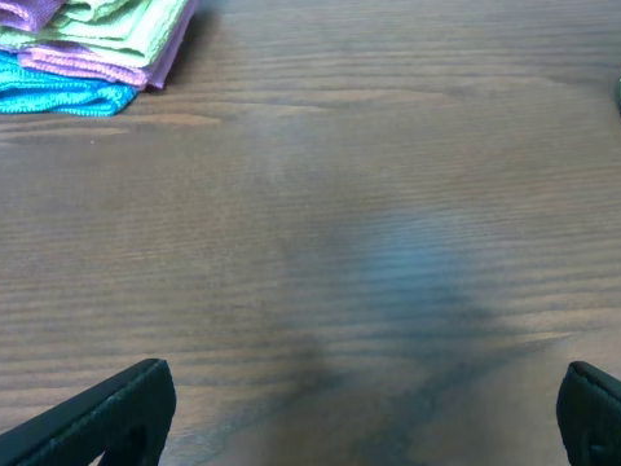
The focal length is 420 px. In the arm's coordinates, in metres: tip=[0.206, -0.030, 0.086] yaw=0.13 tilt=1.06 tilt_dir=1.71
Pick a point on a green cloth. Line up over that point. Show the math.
Green cloth: at (128, 36)
Going straight down, the gripper lands at: (360, 446)
Gap right in the image ≈ -0.147 m
Gap up in the image ≈ 0.221 m
Image right, in the arm's axes = (cos(yaw), sin(yaw)) = (cos(0.13), sin(0.13)) = (0.992, 0.130)
Image up, in the arm's axes = (-sin(yaw), cos(yaw)) = (-0.130, 0.992)
Move = gap right × image right + gap up × image up = -0.147 × (0.992, 0.130) + 0.221 × (-0.130, 0.992) = (-0.175, 0.200) m
Goal = tip + move = (0.206, -0.030) + (-0.175, 0.200) = (0.031, 0.170) m
Distance to move = √((-0.175)² + 0.200²) = 0.266 m
Lined up before moving (within 0.02 m)? 0.266 ≥ 0.02, so no
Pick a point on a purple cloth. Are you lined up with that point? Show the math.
Purple cloth: at (65, 58)
Going straight down, the gripper lands at: (360, 446)
Gap right in the image ≈ -0.186 m
Gap up in the image ≈ 0.208 m
Image right, in the arm's axes = (cos(yaw), sin(yaw)) = (cos(0.13), sin(0.13)) = (0.992, 0.130)
Image up, in the arm's axes = (-sin(yaw), cos(yaw)) = (-0.130, 0.992)
Move = gap right × image right + gap up × image up = -0.186 × (0.992, 0.130) + 0.208 × (-0.130, 0.992) = (-0.212, 0.182) m
Goal = tip + move = (0.206, -0.030) + (-0.212, 0.182) = (-0.006, 0.152) m
Distance to move = √((-0.212)² + 0.182²) = 0.279 m
Lined up (within 0.02 m)? 0.279 ≥ 0.02, so no
